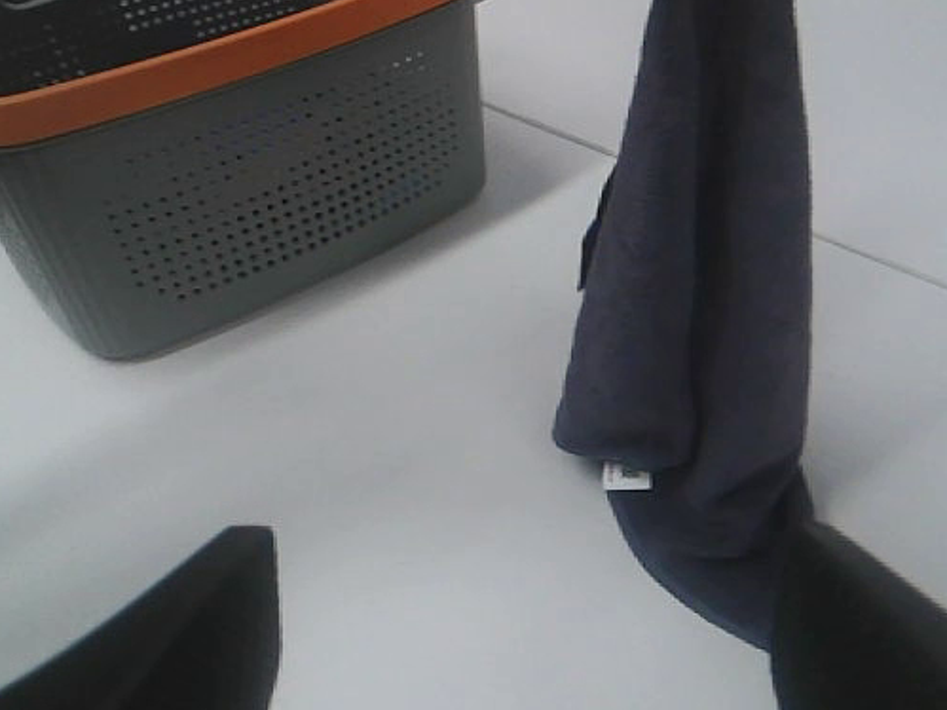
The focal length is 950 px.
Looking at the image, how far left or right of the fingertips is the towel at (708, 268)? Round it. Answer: Right 3 inches.
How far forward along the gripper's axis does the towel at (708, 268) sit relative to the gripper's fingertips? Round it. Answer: 10 inches.
